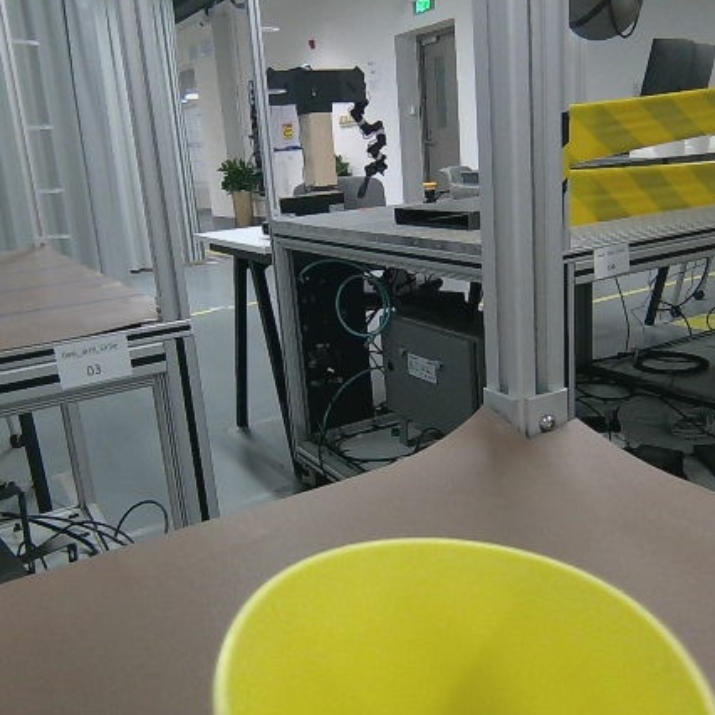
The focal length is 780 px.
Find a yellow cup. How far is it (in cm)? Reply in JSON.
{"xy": [537, 688], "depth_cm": 18.9}
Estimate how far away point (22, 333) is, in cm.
93.9
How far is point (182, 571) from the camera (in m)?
0.319
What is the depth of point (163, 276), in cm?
92.7
